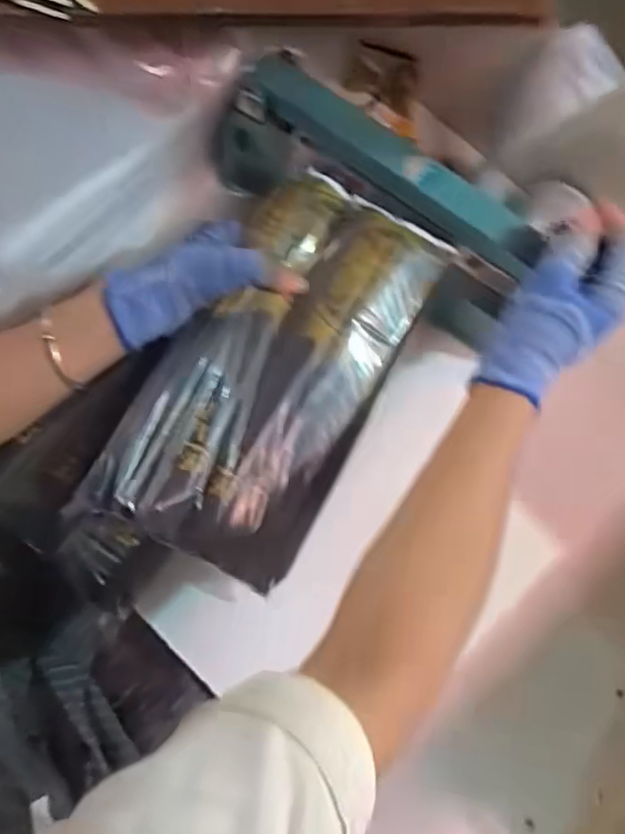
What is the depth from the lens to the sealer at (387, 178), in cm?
47.0
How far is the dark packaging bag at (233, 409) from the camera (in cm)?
42.9
